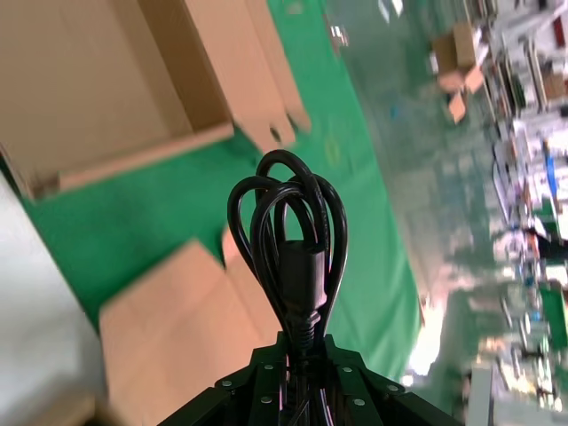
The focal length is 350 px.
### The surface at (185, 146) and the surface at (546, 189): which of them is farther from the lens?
The surface at (546, 189)

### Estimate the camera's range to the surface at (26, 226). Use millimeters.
241 millimeters

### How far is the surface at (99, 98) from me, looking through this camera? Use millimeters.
299 millimeters

